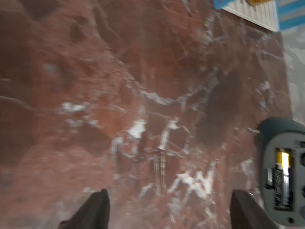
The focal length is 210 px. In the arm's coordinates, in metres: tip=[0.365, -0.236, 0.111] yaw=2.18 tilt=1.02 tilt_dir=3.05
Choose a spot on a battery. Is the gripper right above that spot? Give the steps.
Battery: pixel (280, 182)
Spot straight below the gripper: (77, 176)
Offset right in the picture ≈ 0.148 m
Offset up in the picture ≈ -0.011 m
Picture right, in the arm's axes = (cos(yaw), sin(yaw)) = (cos(2.18), sin(2.18)) = (-0.572, 0.820)
Picture up, in the arm's axes = (-sin(yaw), cos(yaw)) = (-0.820, -0.572)
Move = offset right × picture right + offset up × picture up = 0.148 × (-0.572, 0.820) + (-0.011) × (-0.820, -0.572) = (-0.076, 0.128) m
New position = tip + move = (0.365, -0.236) + (-0.076, 0.128) = (0.289, -0.108) m
Distance to move = √((-0.076)² + 0.128²) = 0.149 m
Lined up (within 0.02 m)? 0.149 ≥ 0.02, so no
